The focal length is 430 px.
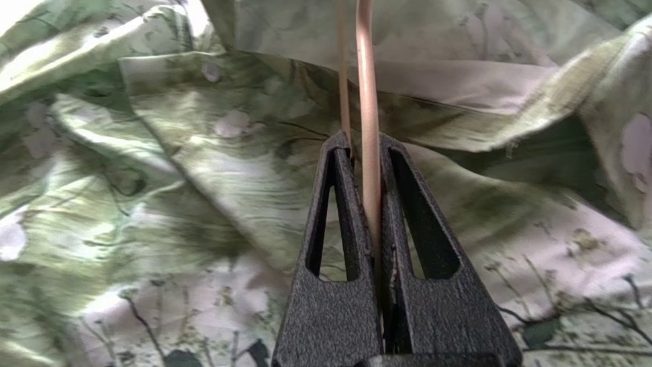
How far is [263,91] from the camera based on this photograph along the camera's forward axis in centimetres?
26.1

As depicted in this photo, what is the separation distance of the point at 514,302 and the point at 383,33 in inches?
6.84

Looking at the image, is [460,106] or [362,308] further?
[460,106]

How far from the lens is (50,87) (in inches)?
11.30

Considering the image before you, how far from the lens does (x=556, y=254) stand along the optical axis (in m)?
0.17

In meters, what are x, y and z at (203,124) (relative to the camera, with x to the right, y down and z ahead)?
(-0.076, -0.037, 0.269)

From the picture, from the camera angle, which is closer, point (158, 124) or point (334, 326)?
point (334, 326)

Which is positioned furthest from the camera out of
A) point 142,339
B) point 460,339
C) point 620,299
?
point 142,339

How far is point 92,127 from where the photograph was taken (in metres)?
0.28

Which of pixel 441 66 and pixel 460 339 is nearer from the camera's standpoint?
pixel 460 339

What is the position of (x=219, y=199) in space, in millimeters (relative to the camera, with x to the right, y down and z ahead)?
(-54, 8, 223)

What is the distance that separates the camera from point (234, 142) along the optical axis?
263mm

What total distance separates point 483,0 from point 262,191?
0.569 ft

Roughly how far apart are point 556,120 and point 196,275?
194 millimetres

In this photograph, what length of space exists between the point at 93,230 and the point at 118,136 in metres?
0.06

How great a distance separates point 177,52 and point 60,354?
7.45 inches

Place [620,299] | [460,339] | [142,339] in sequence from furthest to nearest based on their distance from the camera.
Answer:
[142,339] → [620,299] → [460,339]

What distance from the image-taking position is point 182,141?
0.25 m

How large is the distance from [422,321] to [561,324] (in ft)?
0.42

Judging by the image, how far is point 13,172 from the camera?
306 mm

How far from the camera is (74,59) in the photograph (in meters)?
0.28

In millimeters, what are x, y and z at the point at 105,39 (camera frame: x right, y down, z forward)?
(-146, -95, 282)

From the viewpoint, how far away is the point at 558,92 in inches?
7.22
